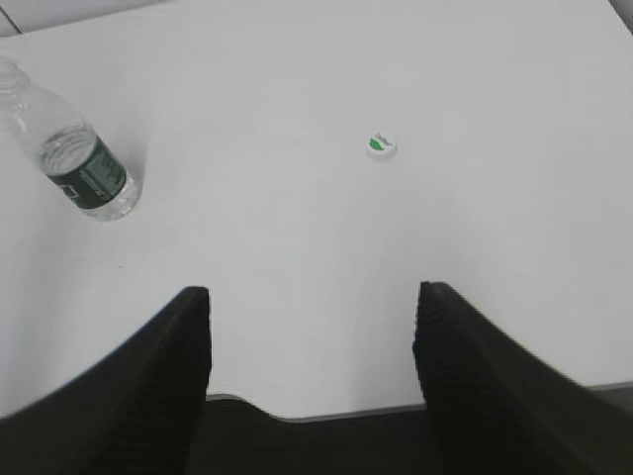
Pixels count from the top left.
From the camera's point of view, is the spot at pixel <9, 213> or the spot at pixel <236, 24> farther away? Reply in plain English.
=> It would be the spot at pixel <236, 24>.
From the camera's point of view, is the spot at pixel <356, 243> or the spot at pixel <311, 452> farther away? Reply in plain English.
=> It would be the spot at pixel <356, 243>.
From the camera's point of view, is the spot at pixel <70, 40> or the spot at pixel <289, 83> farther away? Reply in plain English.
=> It would be the spot at pixel <70, 40>.
